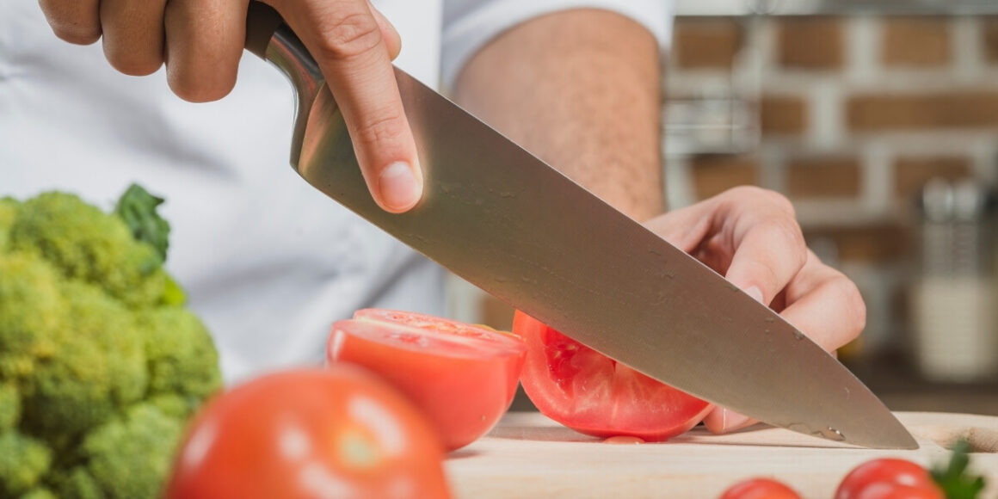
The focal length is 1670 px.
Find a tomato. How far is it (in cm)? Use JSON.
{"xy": [599, 389], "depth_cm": 55.0}
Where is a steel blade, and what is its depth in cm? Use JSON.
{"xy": [582, 267], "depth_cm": 52.9}
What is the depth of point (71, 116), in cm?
63.0
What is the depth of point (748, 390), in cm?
53.1
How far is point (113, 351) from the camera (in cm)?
39.7
